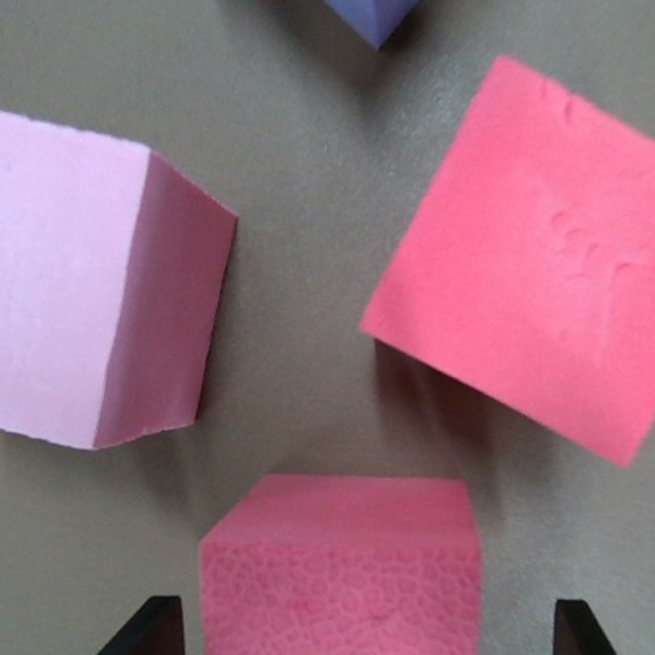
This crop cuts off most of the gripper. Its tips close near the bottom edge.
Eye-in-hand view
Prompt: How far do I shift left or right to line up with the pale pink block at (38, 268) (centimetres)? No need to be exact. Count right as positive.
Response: -6

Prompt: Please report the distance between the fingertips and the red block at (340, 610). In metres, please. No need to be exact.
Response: 0.04

